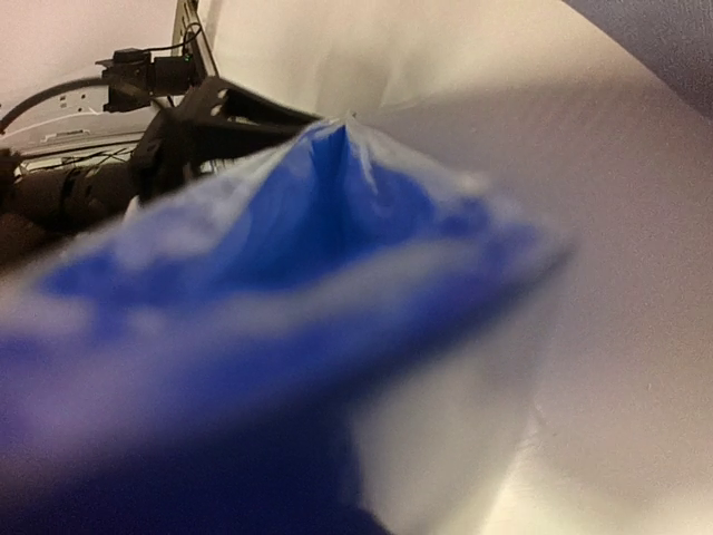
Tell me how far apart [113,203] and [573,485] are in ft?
0.83

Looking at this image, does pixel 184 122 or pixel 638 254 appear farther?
pixel 184 122

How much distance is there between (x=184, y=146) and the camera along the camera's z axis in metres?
0.16

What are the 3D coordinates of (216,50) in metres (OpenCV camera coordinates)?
(-0.179, -0.296, 0.444)

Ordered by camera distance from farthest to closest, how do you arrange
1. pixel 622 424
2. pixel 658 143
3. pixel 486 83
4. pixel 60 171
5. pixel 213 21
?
1. pixel 213 21
2. pixel 60 171
3. pixel 486 83
4. pixel 622 424
5. pixel 658 143

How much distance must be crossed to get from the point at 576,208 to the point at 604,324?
0.129 ft

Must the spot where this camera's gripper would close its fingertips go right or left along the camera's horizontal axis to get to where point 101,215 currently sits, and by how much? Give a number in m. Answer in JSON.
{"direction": "left", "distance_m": 0.135}

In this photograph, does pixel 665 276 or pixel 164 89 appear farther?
pixel 164 89

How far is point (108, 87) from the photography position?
0.41 meters

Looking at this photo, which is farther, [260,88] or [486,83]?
[260,88]

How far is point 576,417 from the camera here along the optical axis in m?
0.12

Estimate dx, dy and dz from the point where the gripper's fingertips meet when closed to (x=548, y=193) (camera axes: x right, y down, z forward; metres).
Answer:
(0.066, -0.077, 0.024)

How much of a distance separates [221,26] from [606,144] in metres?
0.49

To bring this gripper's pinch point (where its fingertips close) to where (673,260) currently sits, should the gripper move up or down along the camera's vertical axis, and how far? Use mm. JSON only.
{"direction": "up", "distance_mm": 54}

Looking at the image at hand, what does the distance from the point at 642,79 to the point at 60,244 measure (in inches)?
10.20

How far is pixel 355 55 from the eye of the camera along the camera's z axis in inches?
7.65

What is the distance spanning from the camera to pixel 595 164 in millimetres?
100

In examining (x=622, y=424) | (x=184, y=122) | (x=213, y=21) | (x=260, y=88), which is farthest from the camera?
(x=213, y=21)

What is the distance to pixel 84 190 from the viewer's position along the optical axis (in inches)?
6.86

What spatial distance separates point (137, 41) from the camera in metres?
0.56

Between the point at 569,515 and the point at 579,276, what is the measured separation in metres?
0.10

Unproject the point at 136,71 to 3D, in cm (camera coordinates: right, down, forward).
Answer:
(-29.4, -27.2, 42.9)

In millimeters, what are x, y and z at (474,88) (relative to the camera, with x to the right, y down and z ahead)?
(49, -71, 135)

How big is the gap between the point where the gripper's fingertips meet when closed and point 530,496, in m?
0.10

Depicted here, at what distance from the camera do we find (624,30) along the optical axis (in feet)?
0.26

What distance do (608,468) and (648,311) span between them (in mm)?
62

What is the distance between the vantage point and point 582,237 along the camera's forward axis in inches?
4.33
